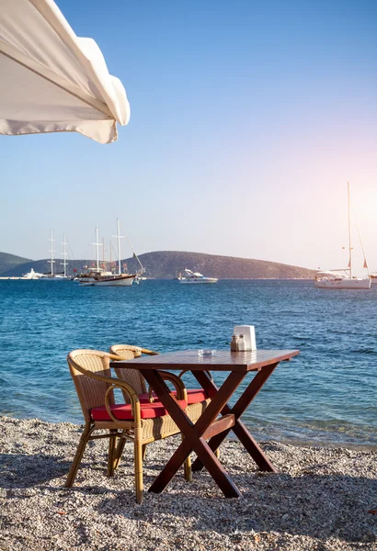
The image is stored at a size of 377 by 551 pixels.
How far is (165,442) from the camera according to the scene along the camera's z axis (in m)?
4.96

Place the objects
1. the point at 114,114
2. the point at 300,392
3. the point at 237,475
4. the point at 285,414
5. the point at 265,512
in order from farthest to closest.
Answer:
the point at 300,392 > the point at 285,414 > the point at 237,475 > the point at 265,512 > the point at 114,114

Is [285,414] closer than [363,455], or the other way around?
[363,455]

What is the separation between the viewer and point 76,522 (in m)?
2.86

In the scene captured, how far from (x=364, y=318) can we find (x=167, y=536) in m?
28.6

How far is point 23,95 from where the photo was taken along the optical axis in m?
2.90

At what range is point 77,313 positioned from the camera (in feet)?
115

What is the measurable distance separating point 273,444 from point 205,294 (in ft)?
200

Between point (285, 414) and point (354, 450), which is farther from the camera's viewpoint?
point (285, 414)

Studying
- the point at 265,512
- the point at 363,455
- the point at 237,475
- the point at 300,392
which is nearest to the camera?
the point at 265,512

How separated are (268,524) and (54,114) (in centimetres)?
229

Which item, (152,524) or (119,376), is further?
(119,376)

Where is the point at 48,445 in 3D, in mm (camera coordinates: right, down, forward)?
(-1126, 1369, 4734)

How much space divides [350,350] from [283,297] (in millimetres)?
39767

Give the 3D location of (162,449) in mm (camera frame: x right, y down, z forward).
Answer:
(-206, 1369, 4633)

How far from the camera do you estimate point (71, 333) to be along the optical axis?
70.9 feet

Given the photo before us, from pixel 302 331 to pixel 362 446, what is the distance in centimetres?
1672

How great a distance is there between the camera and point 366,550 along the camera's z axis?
8.30 ft

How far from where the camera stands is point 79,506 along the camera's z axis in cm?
310

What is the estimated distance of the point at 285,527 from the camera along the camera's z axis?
2838 millimetres

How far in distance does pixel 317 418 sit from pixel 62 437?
11.0 feet

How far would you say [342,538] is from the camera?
8.81 ft

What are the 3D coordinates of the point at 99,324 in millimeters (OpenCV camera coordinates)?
(-4076, 2260, 27094)
